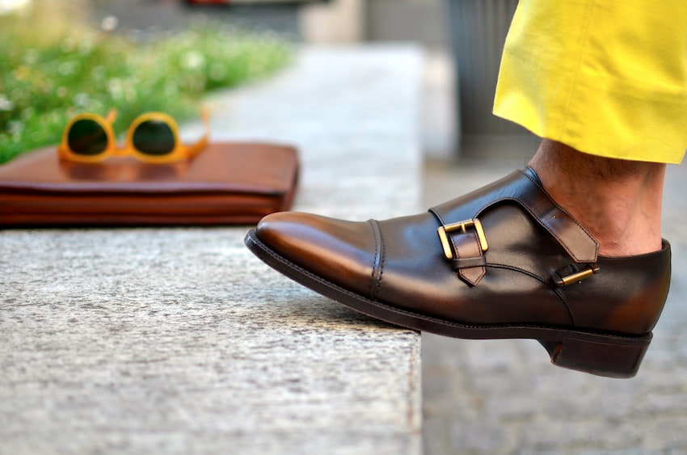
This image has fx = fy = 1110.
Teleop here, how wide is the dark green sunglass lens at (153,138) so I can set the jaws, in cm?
4.2cm.
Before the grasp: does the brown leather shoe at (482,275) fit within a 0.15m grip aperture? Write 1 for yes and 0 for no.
1
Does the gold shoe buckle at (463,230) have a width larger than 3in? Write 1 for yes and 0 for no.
0
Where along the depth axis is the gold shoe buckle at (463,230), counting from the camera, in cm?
81.1cm.
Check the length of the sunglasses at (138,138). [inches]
5.7in.
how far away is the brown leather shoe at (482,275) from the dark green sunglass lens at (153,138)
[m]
0.457m.
